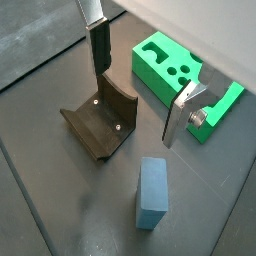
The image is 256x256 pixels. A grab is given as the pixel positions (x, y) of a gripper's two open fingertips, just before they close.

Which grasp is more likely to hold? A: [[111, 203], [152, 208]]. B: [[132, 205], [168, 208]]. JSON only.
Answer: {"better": "B", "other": "finger_hits_object"}

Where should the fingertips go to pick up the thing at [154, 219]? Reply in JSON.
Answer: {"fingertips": [[130, 190], [170, 193]]}

